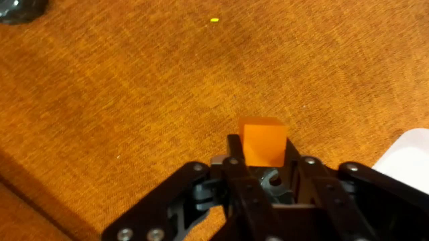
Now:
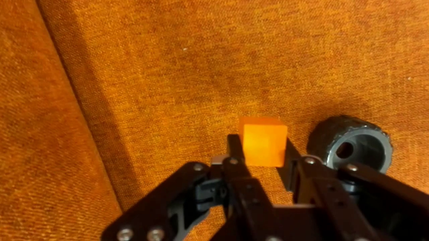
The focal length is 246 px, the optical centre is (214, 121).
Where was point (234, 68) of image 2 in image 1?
[161, 153]
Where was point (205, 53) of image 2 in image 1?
[134, 151]
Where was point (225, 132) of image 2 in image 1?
hidden
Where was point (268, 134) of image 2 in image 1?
moved
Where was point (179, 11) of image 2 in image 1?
[98, 130]
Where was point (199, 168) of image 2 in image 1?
on the gripper
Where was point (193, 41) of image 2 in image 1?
[120, 147]
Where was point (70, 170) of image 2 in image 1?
out of view
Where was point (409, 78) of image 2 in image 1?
[303, 104]
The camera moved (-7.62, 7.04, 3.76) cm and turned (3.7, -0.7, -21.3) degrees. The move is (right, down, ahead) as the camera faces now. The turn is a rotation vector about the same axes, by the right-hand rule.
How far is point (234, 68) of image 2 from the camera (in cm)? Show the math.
Match in image 1: (161, 153)
Lens distortion: small
Without the rotation = (161, 153) rotated by (-3.7, 0.7, 21.3) degrees = (153, 148)
Shift in x = 153 - 234 = -81 px
Pixels from centre = 153 - 214 = -61 px
Depth = (focal length · move right - pixels from centre · move ahead) / shift = (246 · (-7.62) - (-61) · 3.76) / (-81) = (-1874.52 - (-229.36)) / (-81) = -1645.16 / (-81) = 20.3 cm
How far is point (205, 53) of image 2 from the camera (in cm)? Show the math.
Match in image 1: (134, 151)
Lens distortion: small
Without the rotation = (134, 151) rotated by (-3.7, 0.7, 21.3) degrees = (128, 136)
Shift in y = 136 - 53 = 83 px
Pixels from centre = 136 - 121 = 15 px
Depth = (focal length · move down - pixels from centre · move ahead) / shift = (246 · 7.04 - 15 · 3.76) / 83 = (1731.84 - 56.4) / 83 = 1675.44 / 83 = 20.2 cm
